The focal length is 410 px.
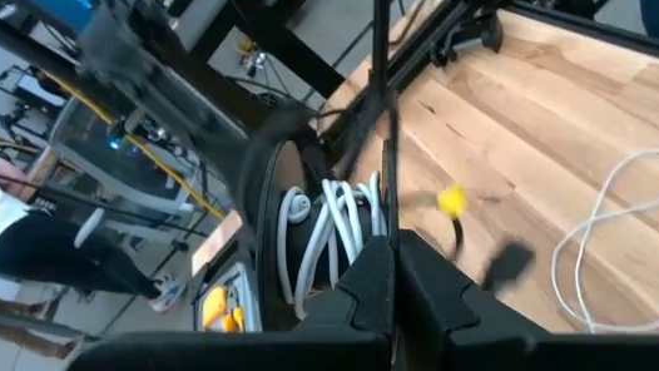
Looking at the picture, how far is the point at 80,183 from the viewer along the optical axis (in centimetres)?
251.3

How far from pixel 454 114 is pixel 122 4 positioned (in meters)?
0.41

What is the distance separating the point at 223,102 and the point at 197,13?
79.2 cm

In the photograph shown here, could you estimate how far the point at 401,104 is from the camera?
0.66 meters

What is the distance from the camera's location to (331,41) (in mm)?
2845

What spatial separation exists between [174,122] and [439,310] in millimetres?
329

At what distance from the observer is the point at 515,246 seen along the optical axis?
0.26 metres

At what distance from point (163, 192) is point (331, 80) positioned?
4.343ft

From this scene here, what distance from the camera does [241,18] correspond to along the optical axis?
36.91 inches

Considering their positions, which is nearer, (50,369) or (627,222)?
(627,222)

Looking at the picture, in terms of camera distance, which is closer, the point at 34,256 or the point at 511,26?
the point at 511,26

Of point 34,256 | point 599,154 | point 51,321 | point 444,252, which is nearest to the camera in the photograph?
point 599,154

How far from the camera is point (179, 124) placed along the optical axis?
0.35 meters

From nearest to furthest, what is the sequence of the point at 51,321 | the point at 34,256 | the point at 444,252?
the point at 444,252
the point at 34,256
the point at 51,321

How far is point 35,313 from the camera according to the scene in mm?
3155

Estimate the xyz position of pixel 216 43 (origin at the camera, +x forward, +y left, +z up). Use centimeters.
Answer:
(94.7, 25.9, 32.8)

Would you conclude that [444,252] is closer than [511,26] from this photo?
Yes

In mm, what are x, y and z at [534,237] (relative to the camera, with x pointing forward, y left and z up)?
(388, -203, -51)

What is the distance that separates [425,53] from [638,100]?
1.092 ft

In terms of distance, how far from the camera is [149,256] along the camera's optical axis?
3012 mm

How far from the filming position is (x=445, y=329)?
2.36 inches

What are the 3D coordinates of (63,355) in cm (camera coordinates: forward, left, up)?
(332.9, 207.7, -132.8)

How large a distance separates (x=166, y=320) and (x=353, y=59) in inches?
78.85
